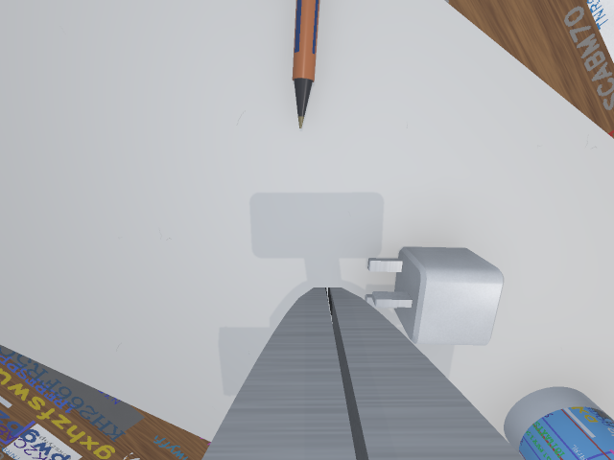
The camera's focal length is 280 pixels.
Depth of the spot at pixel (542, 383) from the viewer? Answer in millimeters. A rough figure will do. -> I'd say 184 mm.
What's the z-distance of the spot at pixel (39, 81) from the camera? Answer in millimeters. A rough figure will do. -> Roughly 137 mm.
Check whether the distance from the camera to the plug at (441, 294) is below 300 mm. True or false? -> true
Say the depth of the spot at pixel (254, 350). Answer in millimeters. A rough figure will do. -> I'd estimate 180 mm.
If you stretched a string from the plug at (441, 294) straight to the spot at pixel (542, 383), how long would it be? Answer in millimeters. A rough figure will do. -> Somewhere around 132 mm.
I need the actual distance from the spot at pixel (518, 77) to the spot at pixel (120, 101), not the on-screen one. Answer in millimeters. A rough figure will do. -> Estimated: 194 mm.
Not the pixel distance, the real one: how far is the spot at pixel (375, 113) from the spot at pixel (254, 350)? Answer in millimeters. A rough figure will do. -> Just about 156 mm.
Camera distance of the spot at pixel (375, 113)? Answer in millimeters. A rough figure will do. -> About 140 mm from the camera.
